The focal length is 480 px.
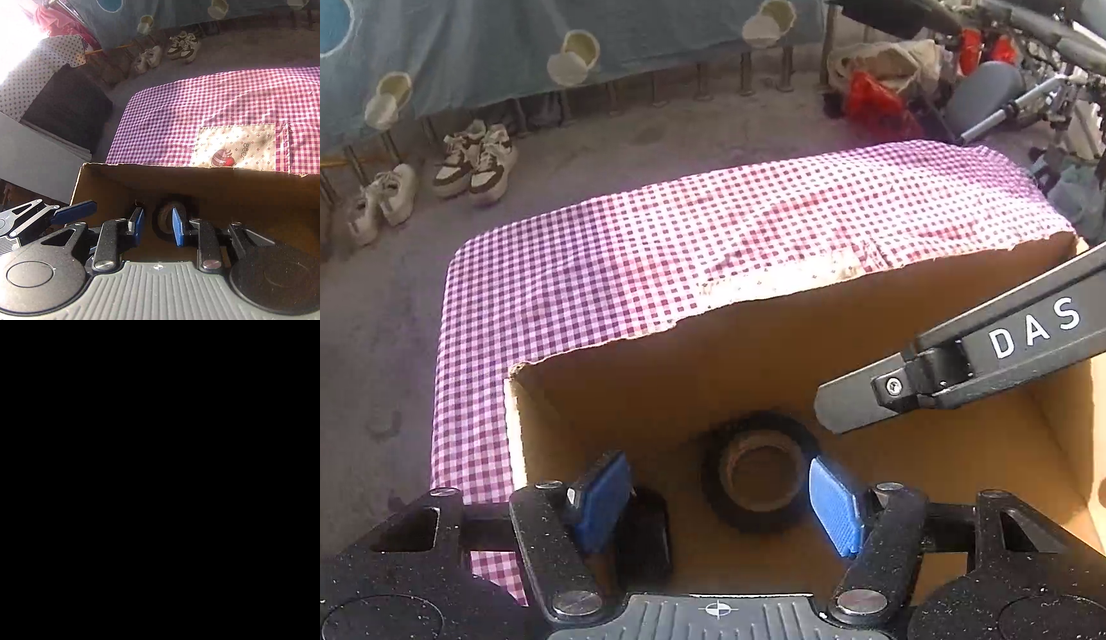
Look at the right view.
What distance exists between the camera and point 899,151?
42.0cm

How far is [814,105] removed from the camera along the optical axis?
1.369 meters

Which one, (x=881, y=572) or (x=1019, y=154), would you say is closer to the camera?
(x=881, y=572)

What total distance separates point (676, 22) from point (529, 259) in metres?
1.097

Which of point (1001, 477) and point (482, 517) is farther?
point (1001, 477)

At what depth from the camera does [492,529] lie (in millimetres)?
83

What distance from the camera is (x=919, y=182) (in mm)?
394

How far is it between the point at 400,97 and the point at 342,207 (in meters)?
0.404

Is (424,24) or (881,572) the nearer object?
(881,572)

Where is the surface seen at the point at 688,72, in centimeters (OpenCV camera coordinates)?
(-7.4, -74.5, 132.0)

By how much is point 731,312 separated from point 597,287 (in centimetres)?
17.0

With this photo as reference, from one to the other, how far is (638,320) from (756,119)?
3.814 ft

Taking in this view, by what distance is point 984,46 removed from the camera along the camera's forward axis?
1091mm

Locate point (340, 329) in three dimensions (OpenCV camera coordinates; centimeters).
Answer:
(-86.8, 0.5, 87.9)

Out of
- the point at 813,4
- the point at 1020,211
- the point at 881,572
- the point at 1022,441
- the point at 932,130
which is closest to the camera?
the point at 881,572

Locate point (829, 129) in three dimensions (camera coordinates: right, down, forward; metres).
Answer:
(0.331, -0.548, 1.284)

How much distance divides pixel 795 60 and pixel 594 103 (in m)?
0.642

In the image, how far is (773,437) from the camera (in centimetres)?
25.0

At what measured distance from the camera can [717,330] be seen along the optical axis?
195 millimetres

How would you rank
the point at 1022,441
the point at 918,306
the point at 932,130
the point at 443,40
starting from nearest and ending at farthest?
1. the point at 918,306
2. the point at 1022,441
3. the point at 932,130
4. the point at 443,40

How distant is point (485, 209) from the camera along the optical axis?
3.595ft

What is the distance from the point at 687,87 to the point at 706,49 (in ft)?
0.512

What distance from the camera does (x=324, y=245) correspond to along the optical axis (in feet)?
3.428
